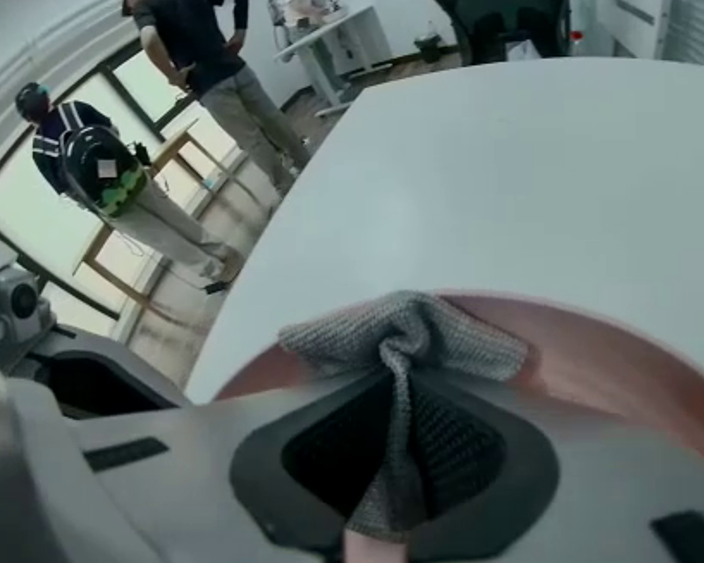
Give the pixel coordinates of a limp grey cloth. x=408, y=343
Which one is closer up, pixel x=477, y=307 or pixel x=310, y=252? pixel x=477, y=307
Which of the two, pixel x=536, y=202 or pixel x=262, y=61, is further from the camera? pixel x=262, y=61
